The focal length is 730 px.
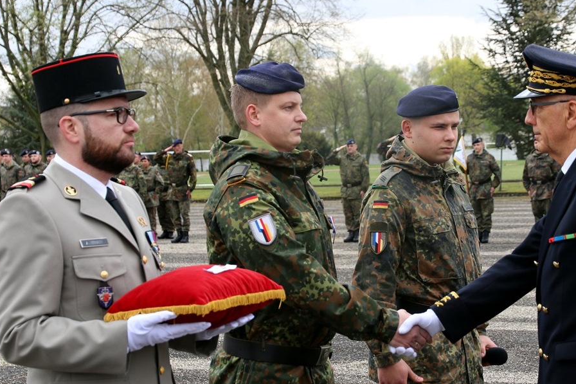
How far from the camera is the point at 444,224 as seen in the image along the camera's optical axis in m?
3.78

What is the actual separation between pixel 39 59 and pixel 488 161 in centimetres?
1989

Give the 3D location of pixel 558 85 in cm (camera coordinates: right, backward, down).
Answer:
(108, -286, -43)

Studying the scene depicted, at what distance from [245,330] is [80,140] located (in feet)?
3.35

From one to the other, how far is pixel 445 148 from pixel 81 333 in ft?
7.53

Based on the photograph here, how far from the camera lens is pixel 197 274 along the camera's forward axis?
7.96 feet

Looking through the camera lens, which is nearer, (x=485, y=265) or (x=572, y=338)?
(x=572, y=338)

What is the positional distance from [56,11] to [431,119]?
28774mm

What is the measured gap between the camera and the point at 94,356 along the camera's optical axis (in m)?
2.31

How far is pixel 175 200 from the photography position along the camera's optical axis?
58.5 ft

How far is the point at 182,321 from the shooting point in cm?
237

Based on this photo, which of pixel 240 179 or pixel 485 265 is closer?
pixel 240 179

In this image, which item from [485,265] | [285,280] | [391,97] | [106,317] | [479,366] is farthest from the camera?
[391,97]

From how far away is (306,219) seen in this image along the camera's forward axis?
3091mm

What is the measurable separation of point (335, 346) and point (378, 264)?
4021mm

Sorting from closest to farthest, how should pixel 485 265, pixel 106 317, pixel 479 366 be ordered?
pixel 106 317 < pixel 479 366 < pixel 485 265

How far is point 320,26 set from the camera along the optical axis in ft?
97.0

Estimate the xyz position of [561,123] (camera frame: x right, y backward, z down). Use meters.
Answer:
(1.10, -2.89, -0.28)

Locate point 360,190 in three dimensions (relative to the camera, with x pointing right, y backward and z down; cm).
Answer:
(174, -1742, -5)

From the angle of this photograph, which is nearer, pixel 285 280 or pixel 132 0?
pixel 285 280

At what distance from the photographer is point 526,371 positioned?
6256 millimetres

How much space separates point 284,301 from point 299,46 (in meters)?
28.8

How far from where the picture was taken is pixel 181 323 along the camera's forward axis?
237cm
